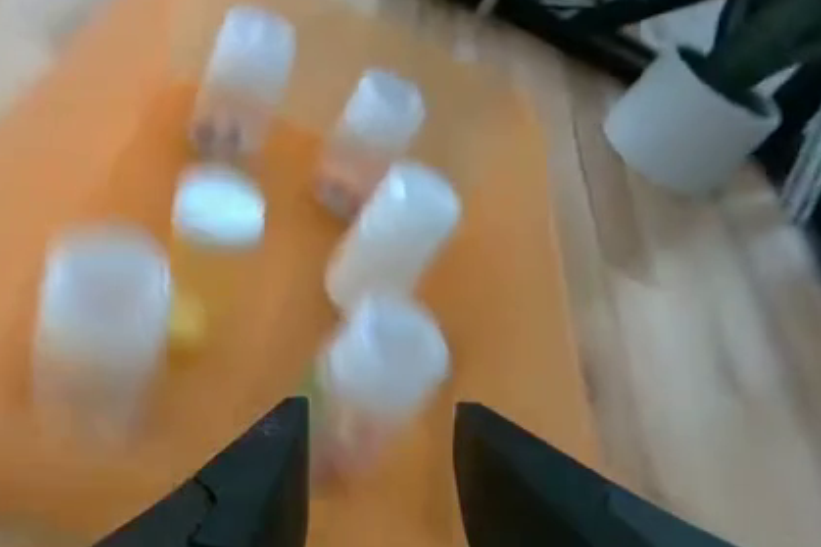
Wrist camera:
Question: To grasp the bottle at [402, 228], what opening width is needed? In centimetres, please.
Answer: 3.1 centimetres

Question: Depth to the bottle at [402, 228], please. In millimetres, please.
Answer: About 229 millimetres.

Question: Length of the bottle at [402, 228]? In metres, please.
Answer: Maybe 0.062 metres.

